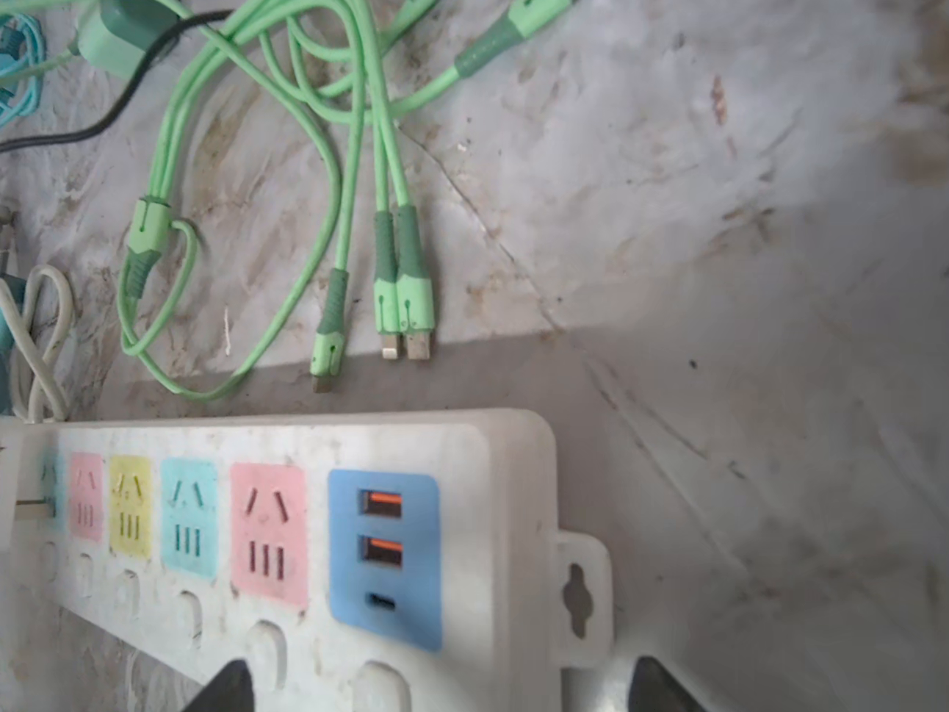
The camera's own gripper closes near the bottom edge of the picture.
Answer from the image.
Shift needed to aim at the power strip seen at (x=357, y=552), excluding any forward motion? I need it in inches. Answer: left: 0.7 inches, up: 0.6 inches
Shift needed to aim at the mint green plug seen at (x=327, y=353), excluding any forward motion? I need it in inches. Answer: left: 1.5 inches, up: 1.3 inches
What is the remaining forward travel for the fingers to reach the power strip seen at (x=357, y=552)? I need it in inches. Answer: 0.7 inches
